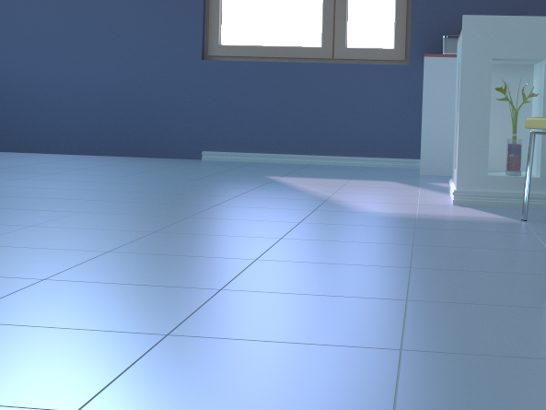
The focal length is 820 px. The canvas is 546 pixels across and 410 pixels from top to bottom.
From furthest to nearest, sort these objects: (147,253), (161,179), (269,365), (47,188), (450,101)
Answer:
(450,101)
(161,179)
(47,188)
(147,253)
(269,365)

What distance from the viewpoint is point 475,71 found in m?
3.35

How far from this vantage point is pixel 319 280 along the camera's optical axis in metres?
1.84

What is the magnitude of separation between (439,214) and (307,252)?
3.43 feet

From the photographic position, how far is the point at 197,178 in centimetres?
439

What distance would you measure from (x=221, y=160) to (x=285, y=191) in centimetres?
210

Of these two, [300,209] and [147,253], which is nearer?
[147,253]

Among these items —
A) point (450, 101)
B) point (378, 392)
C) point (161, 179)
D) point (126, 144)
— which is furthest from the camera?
point (126, 144)

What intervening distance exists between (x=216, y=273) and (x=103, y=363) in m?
0.68

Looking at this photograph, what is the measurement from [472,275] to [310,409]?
978 mm

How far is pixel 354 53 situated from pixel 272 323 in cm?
440

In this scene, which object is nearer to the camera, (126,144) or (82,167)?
(82,167)

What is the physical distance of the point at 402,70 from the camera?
5.55 metres

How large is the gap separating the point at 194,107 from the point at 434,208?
9.69ft

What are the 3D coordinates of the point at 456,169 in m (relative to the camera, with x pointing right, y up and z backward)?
(0.80, 0.15, -3.51)

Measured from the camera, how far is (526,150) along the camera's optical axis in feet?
12.1

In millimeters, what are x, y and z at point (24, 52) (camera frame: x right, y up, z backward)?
(-1809, 1120, -6055)

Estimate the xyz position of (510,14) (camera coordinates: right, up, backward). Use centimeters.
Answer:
(161, 129, -537)

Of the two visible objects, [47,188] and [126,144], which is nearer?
[47,188]

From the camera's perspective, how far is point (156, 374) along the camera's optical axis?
1.19m

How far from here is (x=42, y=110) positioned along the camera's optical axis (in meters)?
6.07

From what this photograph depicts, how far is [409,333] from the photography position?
142cm

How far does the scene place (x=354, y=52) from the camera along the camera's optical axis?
5.64m
